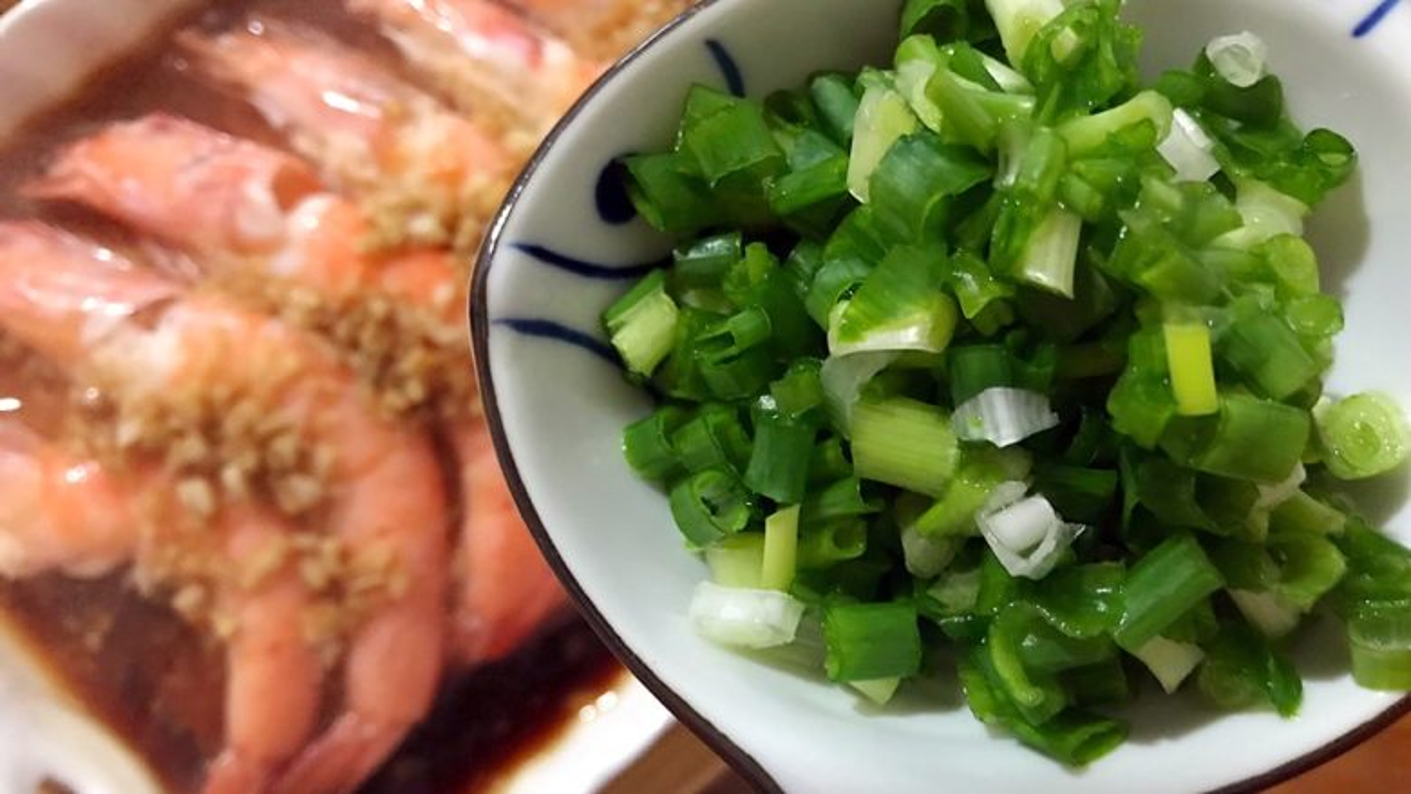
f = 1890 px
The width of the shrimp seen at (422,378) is 0.8 inches.
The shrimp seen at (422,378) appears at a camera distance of 12.4 inches.
